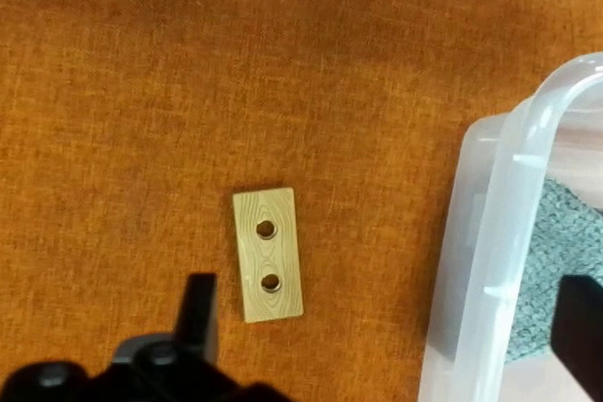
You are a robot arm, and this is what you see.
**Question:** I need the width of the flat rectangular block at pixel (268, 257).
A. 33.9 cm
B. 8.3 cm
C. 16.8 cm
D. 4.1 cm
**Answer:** D

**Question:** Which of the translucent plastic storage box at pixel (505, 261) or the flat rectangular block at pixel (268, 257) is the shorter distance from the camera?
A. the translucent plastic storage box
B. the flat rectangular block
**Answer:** A

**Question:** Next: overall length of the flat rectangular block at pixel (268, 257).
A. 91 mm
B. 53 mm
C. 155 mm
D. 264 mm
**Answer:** A

